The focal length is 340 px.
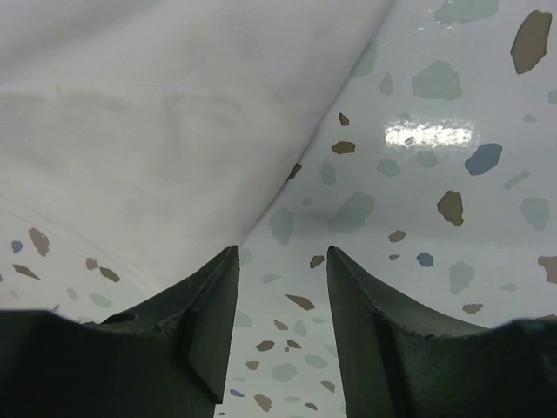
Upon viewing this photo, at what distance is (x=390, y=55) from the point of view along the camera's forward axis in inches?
5.23

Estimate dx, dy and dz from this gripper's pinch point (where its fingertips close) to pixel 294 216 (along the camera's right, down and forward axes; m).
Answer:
(0.006, -0.017, 0.024)

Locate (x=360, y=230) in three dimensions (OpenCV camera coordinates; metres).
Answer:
(0.038, 0.008, 0.173)

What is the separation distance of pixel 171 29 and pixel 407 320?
0.140m

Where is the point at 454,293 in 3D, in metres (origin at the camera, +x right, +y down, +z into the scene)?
(0.091, 0.042, 0.183)

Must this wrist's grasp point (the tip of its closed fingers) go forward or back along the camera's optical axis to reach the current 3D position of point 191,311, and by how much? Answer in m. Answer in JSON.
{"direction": "back", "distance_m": 0.070}

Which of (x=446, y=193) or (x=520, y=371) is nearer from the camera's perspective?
(x=520, y=371)

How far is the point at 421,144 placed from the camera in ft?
0.484

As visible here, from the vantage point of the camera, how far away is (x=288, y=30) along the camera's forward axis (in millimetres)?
134

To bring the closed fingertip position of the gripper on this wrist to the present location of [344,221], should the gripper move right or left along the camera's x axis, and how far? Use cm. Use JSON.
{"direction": "right", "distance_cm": 3.1}

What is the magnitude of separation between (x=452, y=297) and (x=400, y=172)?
8.0cm

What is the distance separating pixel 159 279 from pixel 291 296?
81mm

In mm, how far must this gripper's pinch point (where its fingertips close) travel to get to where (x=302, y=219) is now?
31

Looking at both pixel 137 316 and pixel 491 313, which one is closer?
pixel 137 316

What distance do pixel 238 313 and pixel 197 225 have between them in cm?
6.5

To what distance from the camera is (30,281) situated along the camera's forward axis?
22.7cm

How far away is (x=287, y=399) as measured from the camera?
0.817 ft

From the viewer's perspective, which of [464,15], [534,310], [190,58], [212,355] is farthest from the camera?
[534,310]

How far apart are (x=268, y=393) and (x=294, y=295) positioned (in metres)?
0.098

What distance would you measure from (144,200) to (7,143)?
0.076 metres

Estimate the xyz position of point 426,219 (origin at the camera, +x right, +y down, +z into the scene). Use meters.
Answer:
(0.068, 0.002, 0.164)

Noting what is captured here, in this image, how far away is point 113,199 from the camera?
184 millimetres

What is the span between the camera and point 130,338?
0.153 ft

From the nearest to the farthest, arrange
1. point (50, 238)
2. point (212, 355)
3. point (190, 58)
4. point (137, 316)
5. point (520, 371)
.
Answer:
1. point (520, 371)
2. point (137, 316)
3. point (212, 355)
4. point (190, 58)
5. point (50, 238)

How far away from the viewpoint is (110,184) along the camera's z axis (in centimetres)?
17.9

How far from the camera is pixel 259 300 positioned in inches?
8.06

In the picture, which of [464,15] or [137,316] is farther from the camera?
[464,15]
